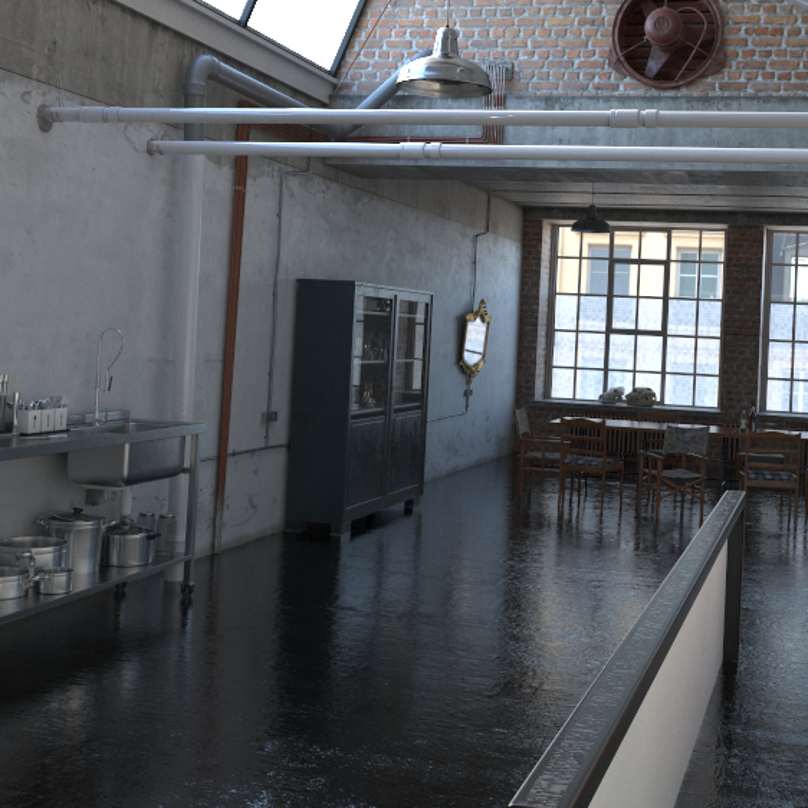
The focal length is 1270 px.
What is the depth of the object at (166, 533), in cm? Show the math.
Opposite edges: (167, 513), (165, 560)
Physical size ~ 31.8 cm
Apparent size = sqrt((167 - 165)**2 + (560 - 513)**2) = 47 px
Distance from the camera = focal length * physical size / apparent size = 1270 * 31.8 / 47 = 859.3 cm
